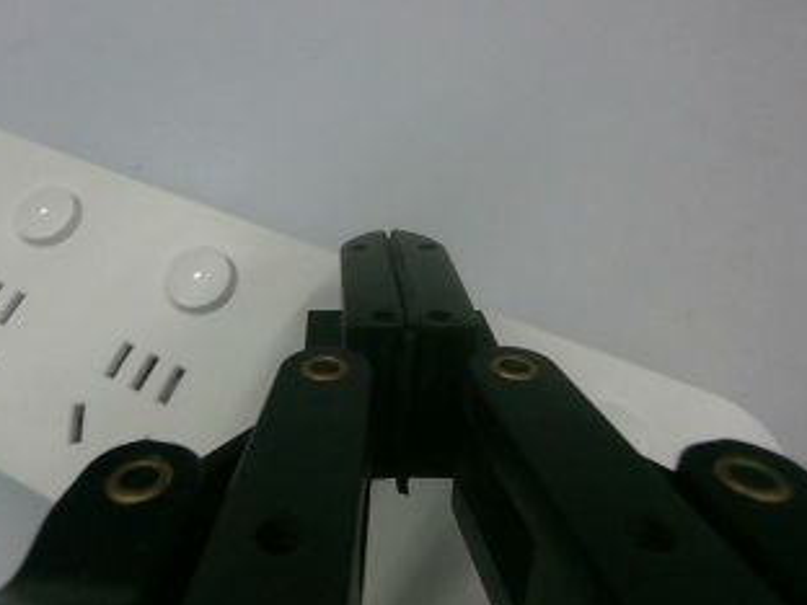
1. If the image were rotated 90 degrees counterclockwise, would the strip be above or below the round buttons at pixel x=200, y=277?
below
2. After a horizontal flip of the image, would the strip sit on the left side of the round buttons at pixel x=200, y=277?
no
